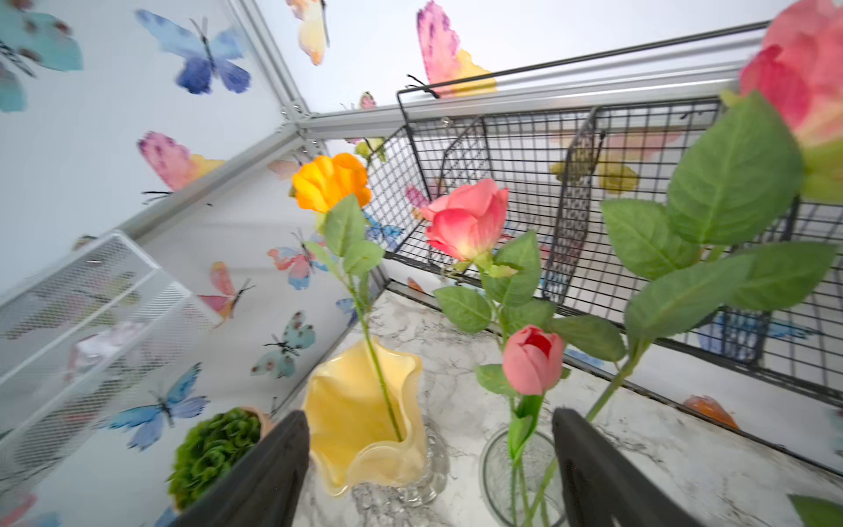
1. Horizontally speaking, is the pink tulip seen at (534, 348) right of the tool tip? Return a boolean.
true
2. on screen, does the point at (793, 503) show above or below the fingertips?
In the picture, the point at (793, 503) is below the fingertips.
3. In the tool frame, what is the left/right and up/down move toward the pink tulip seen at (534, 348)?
In the gripper's own frame, pointing the fingers straight at the pink tulip seen at (534, 348) calls for a shift of 6.6cm right and 3.7cm down.
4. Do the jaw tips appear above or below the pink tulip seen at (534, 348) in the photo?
In the photo, the jaw tips are below the pink tulip seen at (534, 348).
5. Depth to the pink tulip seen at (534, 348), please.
The range from the camera to the pink tulip seen at (534, 348) is 18.1cm.
